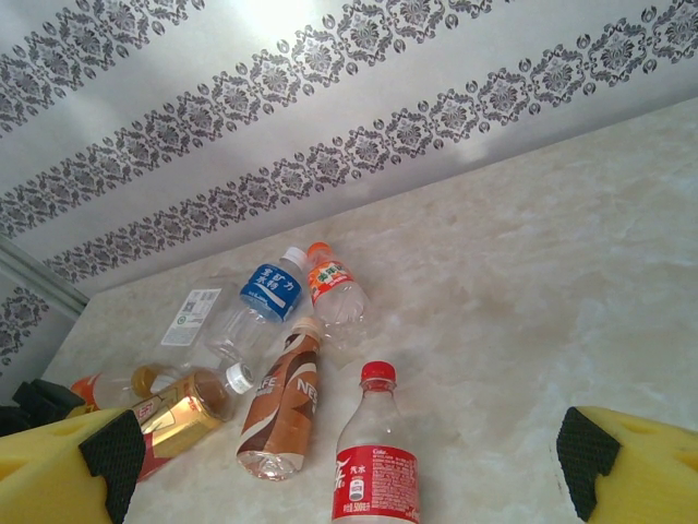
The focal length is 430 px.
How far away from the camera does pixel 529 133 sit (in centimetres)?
53.0

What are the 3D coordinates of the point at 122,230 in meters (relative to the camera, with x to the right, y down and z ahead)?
(-0.388, -0.061, 0.730)

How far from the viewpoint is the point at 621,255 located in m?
0.38

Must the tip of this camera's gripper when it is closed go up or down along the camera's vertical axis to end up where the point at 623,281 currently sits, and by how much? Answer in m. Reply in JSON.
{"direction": "up", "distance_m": 0.023}

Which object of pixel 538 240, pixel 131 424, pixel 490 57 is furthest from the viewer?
pixel 490 57

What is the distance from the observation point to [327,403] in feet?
1.39

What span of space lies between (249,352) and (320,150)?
279 millimetres

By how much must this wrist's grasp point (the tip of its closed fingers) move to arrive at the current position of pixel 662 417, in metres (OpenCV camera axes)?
(0.212, 0.067, 0.194)

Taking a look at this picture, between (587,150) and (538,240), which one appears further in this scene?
(587,150)

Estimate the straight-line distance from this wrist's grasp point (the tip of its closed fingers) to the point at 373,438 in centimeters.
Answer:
24.1

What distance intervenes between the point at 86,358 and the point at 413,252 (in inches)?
22.69

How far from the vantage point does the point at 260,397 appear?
38.9cm

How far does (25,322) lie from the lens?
795 millimetres

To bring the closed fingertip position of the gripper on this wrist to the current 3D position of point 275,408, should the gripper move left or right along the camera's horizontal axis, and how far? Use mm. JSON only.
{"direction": "left", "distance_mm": 65}

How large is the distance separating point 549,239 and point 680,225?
10.6cm

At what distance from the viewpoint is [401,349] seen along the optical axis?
1.393 ft

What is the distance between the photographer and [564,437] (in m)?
0.09

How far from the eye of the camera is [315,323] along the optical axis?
472 mm

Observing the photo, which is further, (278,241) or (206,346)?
(278,241)

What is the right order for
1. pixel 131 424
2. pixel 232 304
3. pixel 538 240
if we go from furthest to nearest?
pixel 232 304, pixel 538 240, pixel 131 424

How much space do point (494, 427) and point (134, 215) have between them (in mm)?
629

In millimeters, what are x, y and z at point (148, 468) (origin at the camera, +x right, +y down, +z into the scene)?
(-210, 212, 445)

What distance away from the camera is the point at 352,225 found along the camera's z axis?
0.60 meters

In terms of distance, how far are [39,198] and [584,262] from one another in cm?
78.9

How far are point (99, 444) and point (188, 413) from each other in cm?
38.4

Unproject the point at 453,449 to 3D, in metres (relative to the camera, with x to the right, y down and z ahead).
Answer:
(0.082, 0.145, 0.339)
